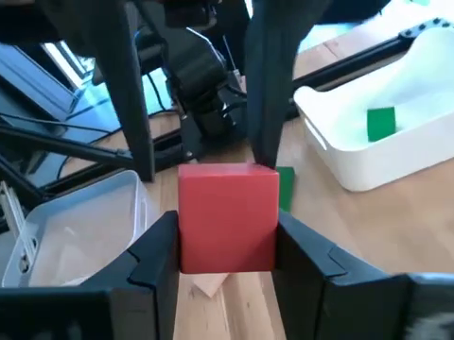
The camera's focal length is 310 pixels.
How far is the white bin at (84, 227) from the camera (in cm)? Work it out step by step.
Physical span ≈ 24.6 cm
Edge pixels: (8, 265), (155, 205)
Apparent span = √((155 - 8)² + (265 - 205)²) = 159 px
Depth = focal length · physical span / apparent span = 310 · 24.6 / 159 = 48.0 cm
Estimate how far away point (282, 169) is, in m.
0.41
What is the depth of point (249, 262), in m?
0.09
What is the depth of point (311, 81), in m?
0.51
